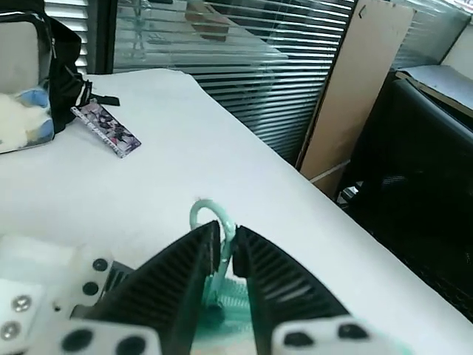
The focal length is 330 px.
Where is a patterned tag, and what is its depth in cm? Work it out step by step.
Location: (106, 127)
Edge pixels: (84, 106), (131, 151)
Size in the image = √((131 - 84)² + (151 - 106)²) = 65 px
True size ≈ 10.3 cm
Distance = focal length · true size / size in the image = 330 · 10.3 / 65 = 52.3 cm
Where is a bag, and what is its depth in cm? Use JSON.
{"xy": [30, 73], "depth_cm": 42.1}
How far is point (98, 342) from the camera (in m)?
0.073
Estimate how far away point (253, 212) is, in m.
0.501
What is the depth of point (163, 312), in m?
0.089
